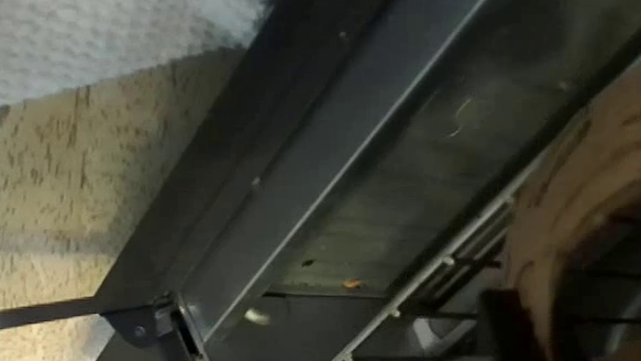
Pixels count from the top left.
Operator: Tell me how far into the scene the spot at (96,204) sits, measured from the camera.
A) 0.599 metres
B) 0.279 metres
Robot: B) 0.279 metres
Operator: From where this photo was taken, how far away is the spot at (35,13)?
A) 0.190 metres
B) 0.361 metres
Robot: A) 0.190 metres
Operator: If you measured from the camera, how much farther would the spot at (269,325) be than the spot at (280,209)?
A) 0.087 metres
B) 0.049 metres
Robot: B) 0.049 metres
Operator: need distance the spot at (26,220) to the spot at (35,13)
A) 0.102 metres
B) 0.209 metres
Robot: A) 0.102 metres
